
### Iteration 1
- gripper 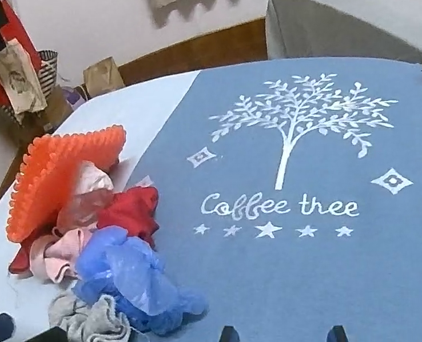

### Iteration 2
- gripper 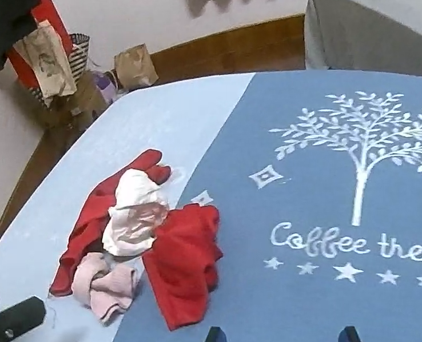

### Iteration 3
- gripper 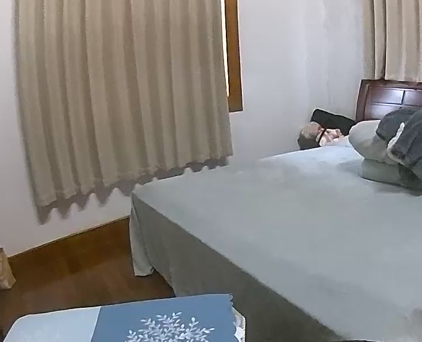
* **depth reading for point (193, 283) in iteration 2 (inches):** 9.1
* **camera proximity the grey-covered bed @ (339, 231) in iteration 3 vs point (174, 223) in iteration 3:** grey-covered bed @ (339, 231) in iteration 3
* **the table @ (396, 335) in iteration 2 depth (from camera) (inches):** 7.0
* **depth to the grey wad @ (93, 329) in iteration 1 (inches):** 7.7
